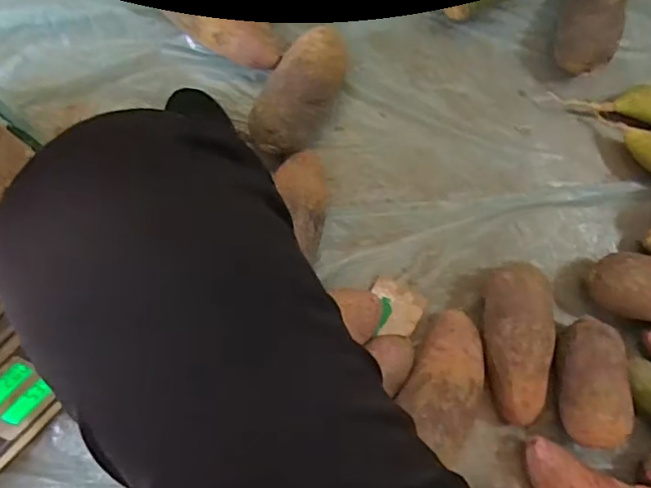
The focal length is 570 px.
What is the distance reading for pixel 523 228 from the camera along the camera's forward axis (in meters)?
0.663

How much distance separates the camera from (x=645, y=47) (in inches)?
28.22

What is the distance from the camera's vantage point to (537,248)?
0.660m

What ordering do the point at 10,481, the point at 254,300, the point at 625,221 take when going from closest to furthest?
the point at 254,300 → the point at 10,481 → the point at 625,221

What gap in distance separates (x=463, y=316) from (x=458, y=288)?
0.056 metres

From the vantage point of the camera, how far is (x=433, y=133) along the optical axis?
26.71 inches

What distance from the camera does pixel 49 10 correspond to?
65.6 centimetres

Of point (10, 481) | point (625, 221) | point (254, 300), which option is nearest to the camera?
point (254, 300)

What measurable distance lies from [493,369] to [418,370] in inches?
3.41

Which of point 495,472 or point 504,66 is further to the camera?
point 504,66

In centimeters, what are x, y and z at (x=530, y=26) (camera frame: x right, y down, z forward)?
(24.9, -26.4, 69.1)

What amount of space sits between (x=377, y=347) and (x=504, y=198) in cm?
23.3

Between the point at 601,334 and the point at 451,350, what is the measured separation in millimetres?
157

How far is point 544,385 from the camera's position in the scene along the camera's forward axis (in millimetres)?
599

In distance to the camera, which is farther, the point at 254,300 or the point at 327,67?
the point at 327,67

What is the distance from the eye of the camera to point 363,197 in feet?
2.167

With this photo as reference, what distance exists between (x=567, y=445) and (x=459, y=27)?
507 mm

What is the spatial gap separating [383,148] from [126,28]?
33.4 centimetres

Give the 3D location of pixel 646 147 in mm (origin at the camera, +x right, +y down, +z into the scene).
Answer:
(372, -112, 661)

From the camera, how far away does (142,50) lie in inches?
26.27

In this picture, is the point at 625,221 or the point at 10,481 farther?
the point at 625,221

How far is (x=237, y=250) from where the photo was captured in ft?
0.798

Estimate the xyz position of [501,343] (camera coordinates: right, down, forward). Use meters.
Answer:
(0.186, 0.105, 0.602)
